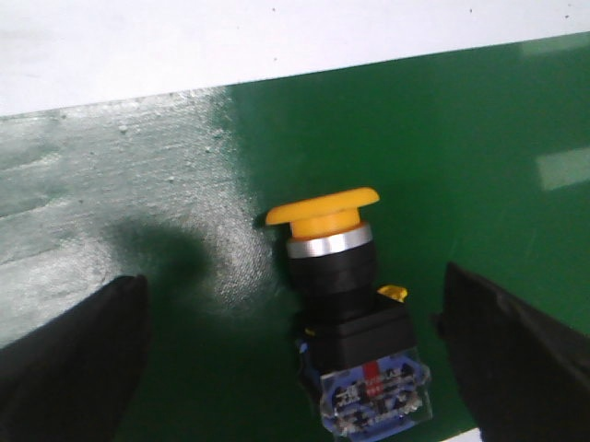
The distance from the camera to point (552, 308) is 0.20 metres.
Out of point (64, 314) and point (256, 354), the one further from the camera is point (256, 354).
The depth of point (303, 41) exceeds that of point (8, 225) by 0.04 metres.
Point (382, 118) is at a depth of 0.19 metres.
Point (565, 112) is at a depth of 0.22 metres.
